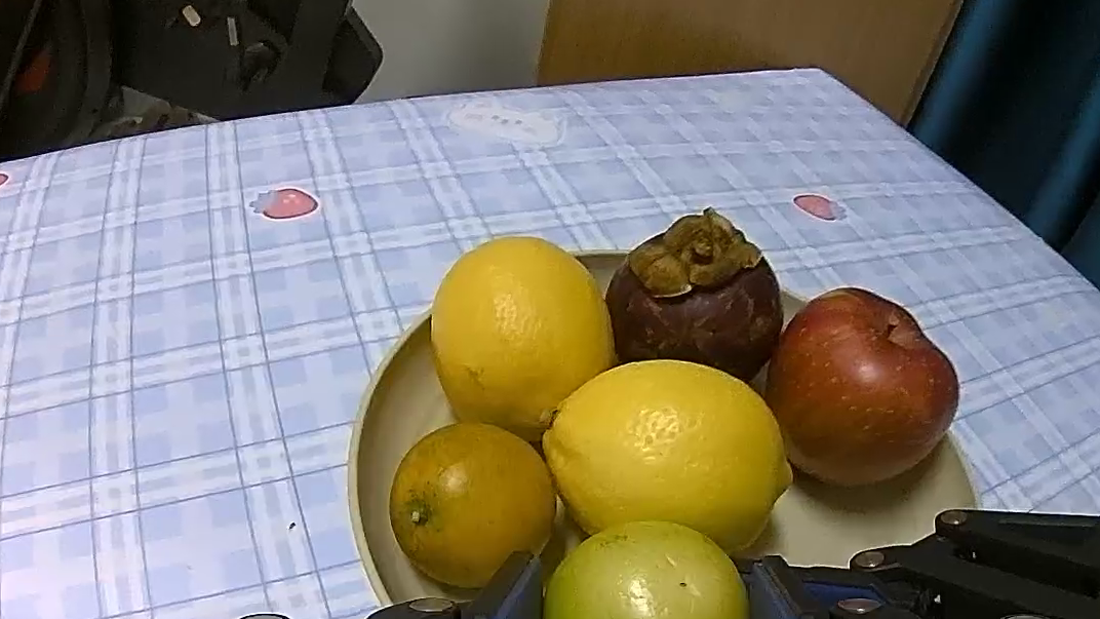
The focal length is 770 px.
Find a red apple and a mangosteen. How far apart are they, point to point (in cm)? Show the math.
Red apple: at (862, 385), depth ≈ 21.7 cm
Mangosteen: at (698, 303), depth ≈ 23.4 cm
Offset across the image ≈ 5.3 cm
Depth offset = 23.4 - 21.7 = 1.7 cm
Straight-line distance = √(offset across the image² + depth offset²) = √(5.3² + 1.7²) = 5.6 cm
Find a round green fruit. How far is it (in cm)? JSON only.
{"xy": [646, 611], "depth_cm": 14.4}
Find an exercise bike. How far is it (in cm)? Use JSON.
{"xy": [174, 5], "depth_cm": 60.6}
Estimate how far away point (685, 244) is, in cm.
24.2
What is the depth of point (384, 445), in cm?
21.2
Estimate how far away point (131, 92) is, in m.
0.95
